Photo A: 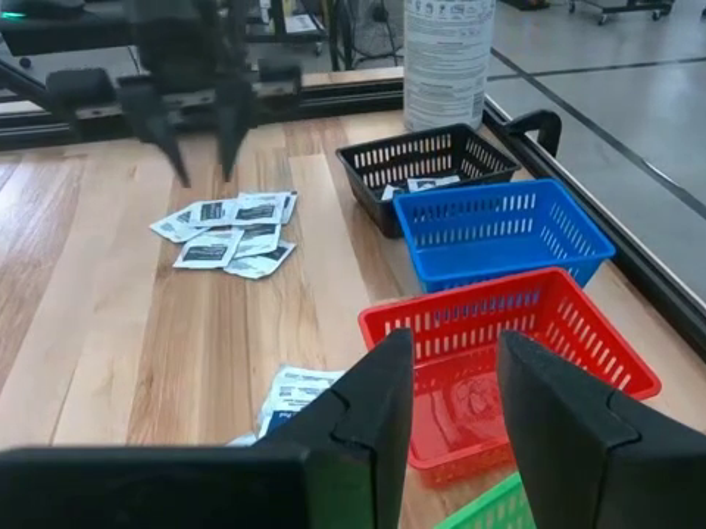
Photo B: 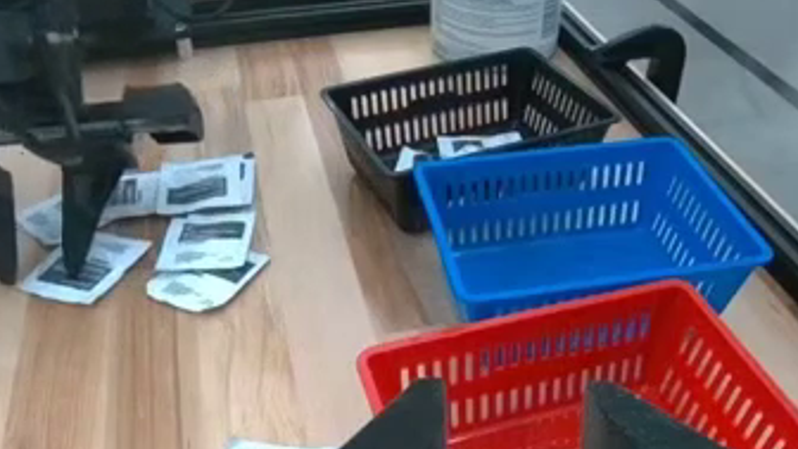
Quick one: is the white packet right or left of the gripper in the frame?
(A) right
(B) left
(B)
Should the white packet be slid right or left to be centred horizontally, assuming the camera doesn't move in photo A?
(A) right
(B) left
(A)
